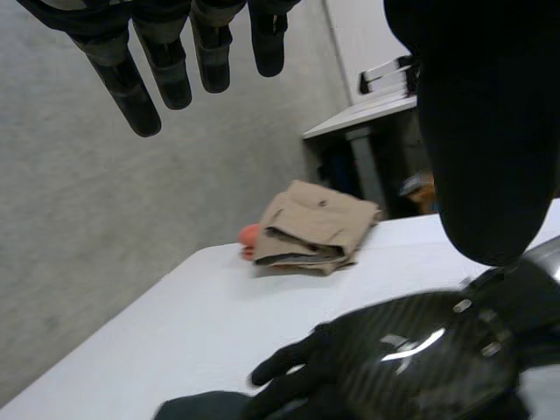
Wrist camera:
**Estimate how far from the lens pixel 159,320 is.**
676mm

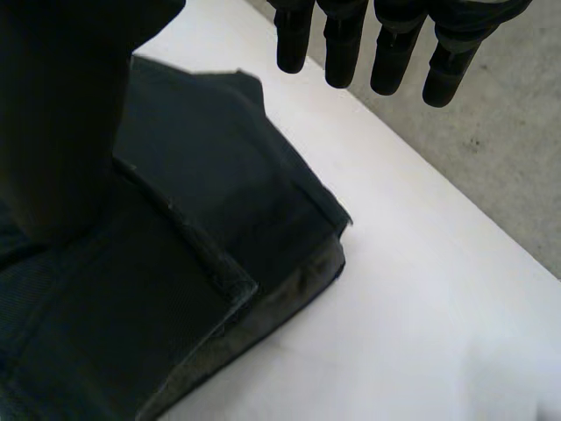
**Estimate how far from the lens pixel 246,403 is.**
211mm

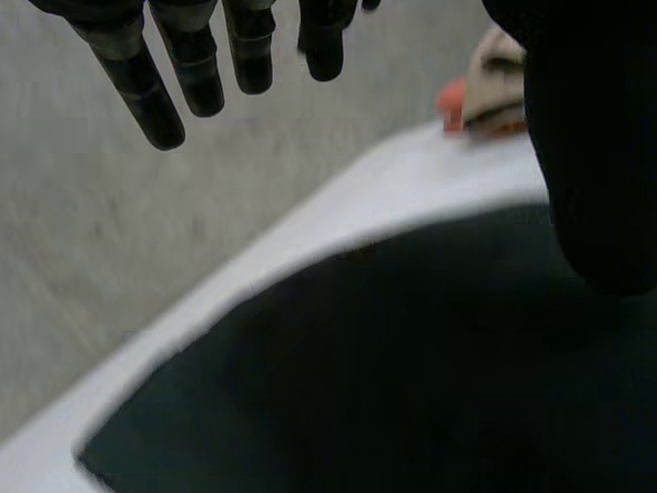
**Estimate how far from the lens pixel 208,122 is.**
681mm

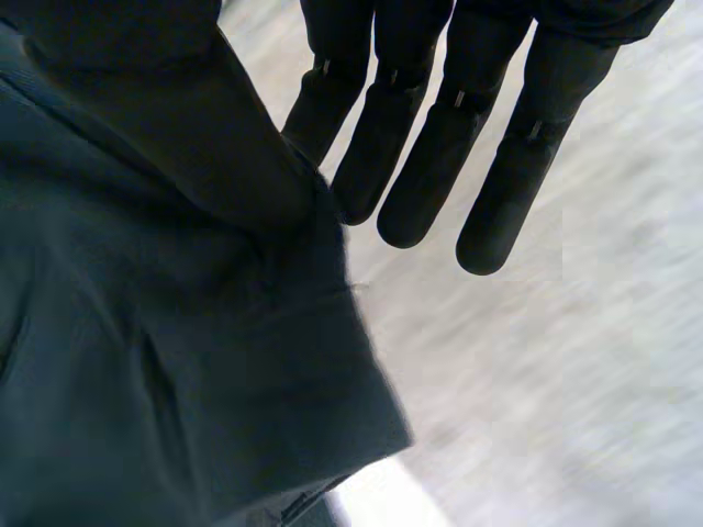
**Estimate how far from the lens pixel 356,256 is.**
590mm

